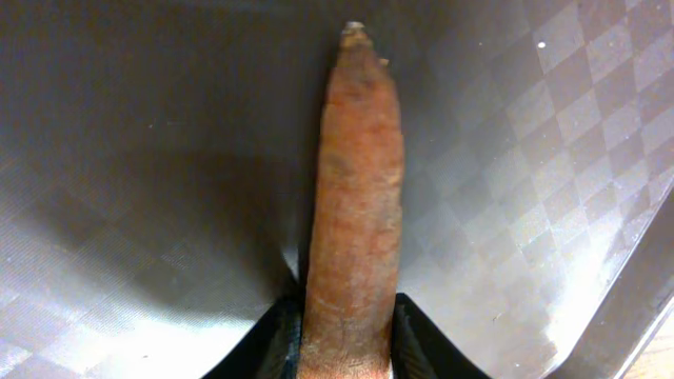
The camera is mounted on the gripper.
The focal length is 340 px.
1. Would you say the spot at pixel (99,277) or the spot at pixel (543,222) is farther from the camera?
the spot at pixel (543,222)
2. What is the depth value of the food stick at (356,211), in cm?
around 7.2 centimeters
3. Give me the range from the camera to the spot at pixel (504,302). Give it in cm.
around 12.2 centimeters
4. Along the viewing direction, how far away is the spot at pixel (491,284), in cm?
around 11.5 centimeters
